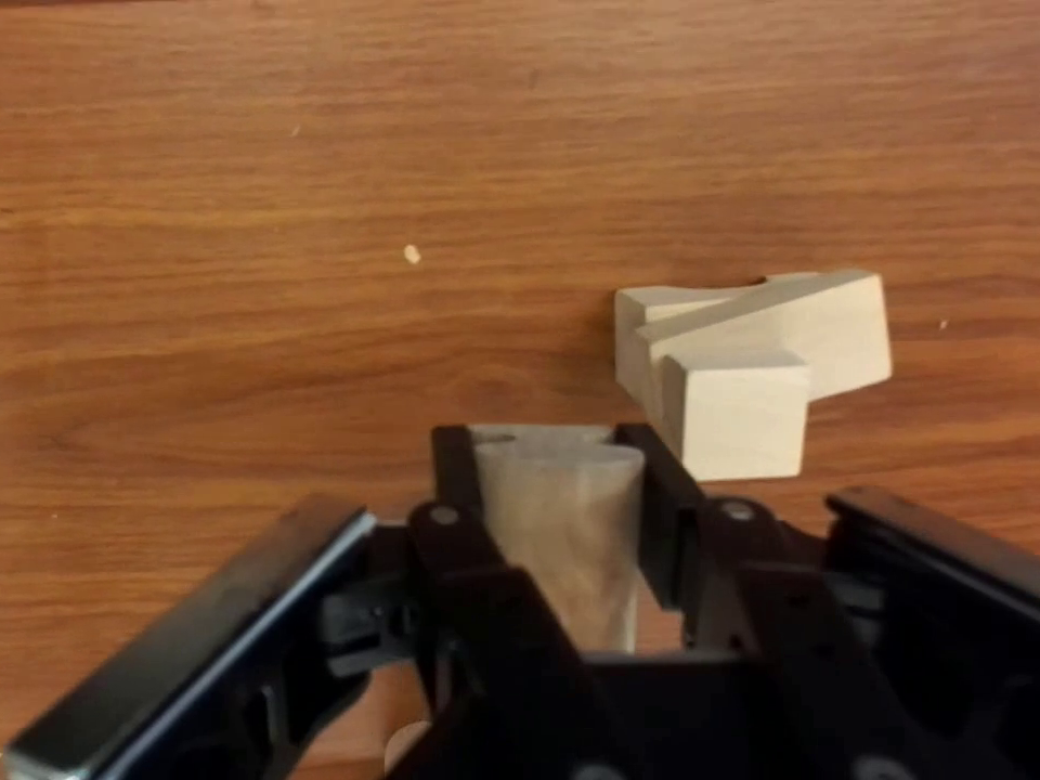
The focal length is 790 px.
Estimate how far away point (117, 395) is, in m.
0.245
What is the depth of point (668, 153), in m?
0.228
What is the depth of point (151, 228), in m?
0.230
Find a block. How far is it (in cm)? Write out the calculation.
Location: (735, 391)
Edges: (665, 415), (806, 415)
Size in the image = 806 - 665 = 141 px
True size ~ 3.2 cm
Depth = focal length * true size / size in the image = 790 * 3.2 / 141 = 17.9 cm
